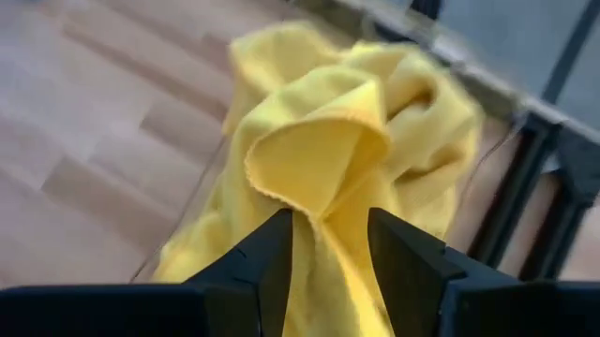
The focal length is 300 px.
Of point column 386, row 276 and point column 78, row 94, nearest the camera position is point column 386, row 276.
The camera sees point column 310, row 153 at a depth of 5.5 in.
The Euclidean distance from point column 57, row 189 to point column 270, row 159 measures 9.9 in.
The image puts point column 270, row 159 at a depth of 5.5 in.
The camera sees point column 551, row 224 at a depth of 11.5 in.
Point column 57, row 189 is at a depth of 10.8 in.
